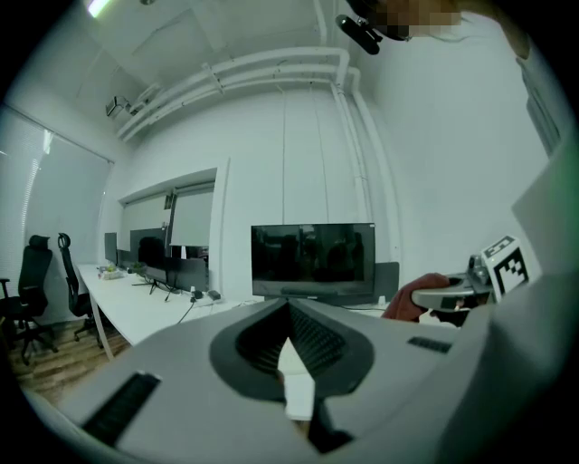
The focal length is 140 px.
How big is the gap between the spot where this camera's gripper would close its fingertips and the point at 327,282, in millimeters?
566

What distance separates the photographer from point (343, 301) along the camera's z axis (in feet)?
2.25

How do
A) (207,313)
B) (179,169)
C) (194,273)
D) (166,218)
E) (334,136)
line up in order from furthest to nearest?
(166,218) → (179,169) → (334,136) → (194,273) → (207,313)

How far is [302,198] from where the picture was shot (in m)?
0.93

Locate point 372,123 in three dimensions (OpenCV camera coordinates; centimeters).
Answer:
(69.5, -90.4, 85.3)

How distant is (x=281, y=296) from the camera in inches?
25.28

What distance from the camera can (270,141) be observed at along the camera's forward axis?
1.02m

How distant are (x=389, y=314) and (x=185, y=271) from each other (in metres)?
1.17

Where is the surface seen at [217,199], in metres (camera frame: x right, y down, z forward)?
(-0.553, -0.252, 0.979)

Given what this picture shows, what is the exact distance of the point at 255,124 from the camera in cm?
107.3

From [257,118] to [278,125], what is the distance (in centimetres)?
26.2

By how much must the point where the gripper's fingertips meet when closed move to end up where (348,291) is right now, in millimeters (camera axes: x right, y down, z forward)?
(281, 231, 487)

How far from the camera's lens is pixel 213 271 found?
906mm

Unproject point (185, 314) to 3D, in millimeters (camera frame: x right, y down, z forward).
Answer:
(-505, 403, 510)

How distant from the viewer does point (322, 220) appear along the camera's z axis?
896 mm

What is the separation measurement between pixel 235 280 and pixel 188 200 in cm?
103.3

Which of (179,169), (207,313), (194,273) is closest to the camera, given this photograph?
(207,313)

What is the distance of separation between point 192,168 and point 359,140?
1.52 meters

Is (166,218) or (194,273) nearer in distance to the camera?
(194,273)

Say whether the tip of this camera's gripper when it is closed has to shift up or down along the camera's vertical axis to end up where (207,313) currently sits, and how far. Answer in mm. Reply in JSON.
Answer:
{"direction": "down", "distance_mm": 362}

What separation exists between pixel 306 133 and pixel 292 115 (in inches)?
11.07

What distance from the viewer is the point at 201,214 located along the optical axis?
3.970 feet

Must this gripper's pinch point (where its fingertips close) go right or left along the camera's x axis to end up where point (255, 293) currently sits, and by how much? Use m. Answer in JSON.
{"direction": "left", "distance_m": 0.179}

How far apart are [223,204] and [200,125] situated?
1177mm

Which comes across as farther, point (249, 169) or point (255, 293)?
point (249, 169)

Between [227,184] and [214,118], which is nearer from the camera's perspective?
[227,184]

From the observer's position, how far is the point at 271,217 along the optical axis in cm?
93.8
